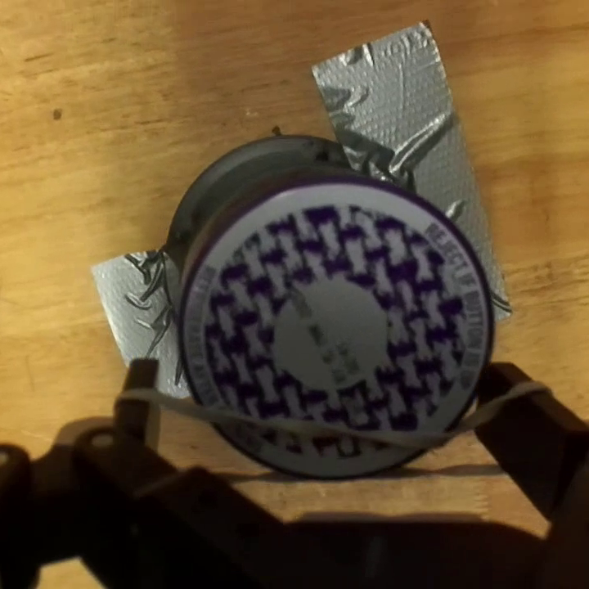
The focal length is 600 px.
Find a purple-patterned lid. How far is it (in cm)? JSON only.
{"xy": [337, 313], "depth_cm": 13.7}
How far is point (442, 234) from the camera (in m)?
0.13
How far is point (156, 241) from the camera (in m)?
0.26
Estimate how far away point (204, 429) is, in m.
0.27
